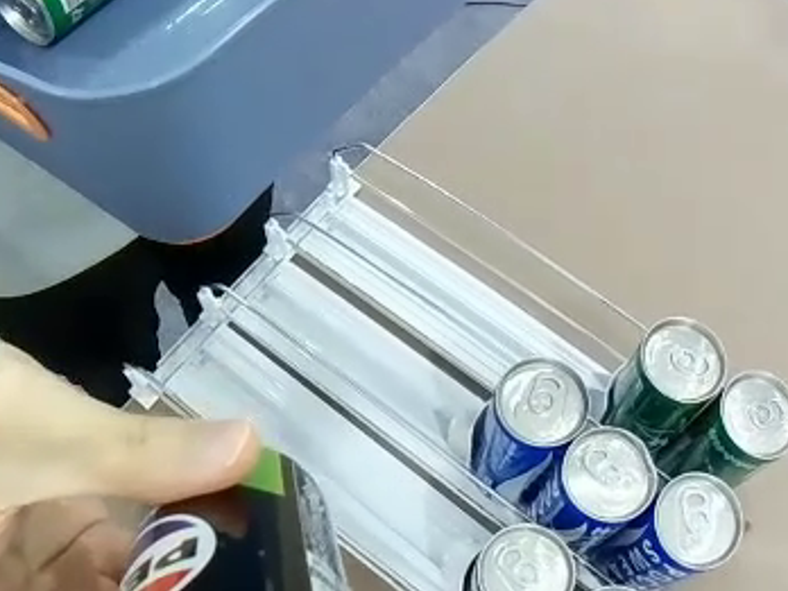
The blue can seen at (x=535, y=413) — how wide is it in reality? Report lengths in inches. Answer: 1.9 inches
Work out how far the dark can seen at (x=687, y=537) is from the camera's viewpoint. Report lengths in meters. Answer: 0.387 meters
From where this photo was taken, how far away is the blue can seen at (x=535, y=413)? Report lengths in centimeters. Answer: 42.1 centimeters
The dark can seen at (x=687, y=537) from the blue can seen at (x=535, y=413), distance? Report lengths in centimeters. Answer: 10.5 centimeters
